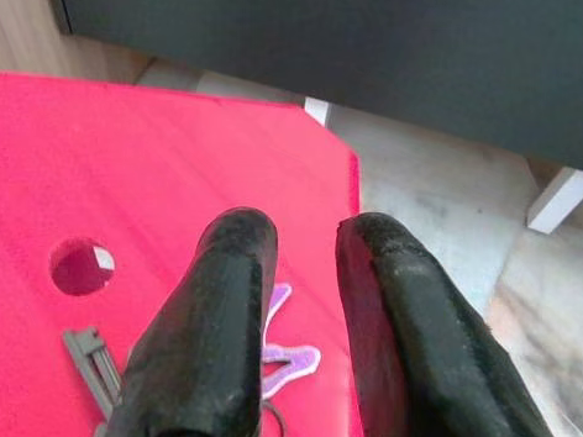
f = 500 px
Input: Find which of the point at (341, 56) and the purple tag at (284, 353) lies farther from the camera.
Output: My answer is the point at (341, 56).
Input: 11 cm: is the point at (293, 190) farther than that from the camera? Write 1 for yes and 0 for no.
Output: 1
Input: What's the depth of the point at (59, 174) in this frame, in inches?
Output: Depth: 9.8 in.
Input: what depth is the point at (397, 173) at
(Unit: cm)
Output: About 85.5 cm.
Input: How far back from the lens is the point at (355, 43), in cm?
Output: The depth is 55.1 cm.
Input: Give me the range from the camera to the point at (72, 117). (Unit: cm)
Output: 27.1 cm or so.
